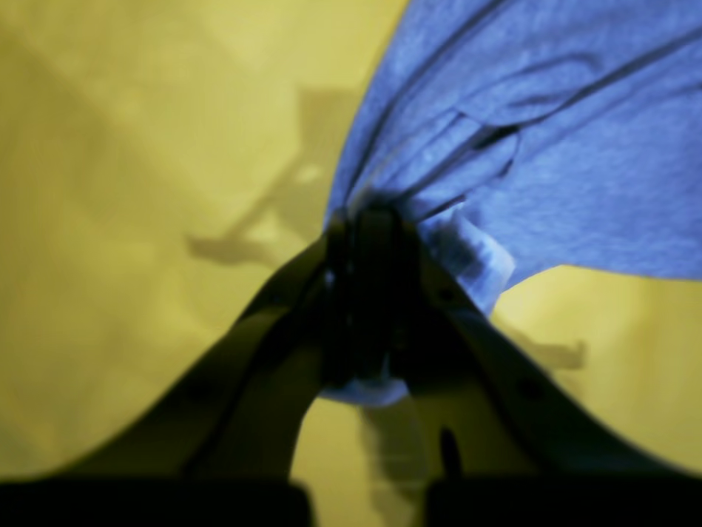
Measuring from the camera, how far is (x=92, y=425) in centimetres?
31.0

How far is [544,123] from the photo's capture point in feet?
0.557

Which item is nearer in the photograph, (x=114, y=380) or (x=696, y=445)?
(x=696, y=445)

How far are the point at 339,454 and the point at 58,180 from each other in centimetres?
27.1

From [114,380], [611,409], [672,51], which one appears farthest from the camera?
[114,380]

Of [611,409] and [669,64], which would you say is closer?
[669,64]

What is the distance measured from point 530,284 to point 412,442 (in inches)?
4.82

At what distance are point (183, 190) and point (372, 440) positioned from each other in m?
0.202

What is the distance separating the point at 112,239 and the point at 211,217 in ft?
0.259

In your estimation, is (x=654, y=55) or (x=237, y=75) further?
(x=237, y=75)

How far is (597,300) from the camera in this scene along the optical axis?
0.691 ft

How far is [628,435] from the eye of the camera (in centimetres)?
21.7

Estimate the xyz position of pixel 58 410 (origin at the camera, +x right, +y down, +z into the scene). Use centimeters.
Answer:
(-23.0, 11.5, 31.8)

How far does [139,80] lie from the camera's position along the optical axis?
0.255 metres

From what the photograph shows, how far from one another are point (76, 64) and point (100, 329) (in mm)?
181

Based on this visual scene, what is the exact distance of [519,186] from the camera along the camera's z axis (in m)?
0.180

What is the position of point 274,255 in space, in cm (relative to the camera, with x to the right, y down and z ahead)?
(-4.8, -0.5, 25.4)

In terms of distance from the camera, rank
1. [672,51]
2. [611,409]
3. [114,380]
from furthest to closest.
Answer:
[114,380] → [611,409] → [672,51]

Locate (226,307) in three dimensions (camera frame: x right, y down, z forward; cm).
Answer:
(-8.1, 2.9, 26.6)

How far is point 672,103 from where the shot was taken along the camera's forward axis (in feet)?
0.542

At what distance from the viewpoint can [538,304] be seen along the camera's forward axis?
218mm

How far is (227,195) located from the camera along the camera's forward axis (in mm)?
254

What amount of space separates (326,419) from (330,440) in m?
0.015
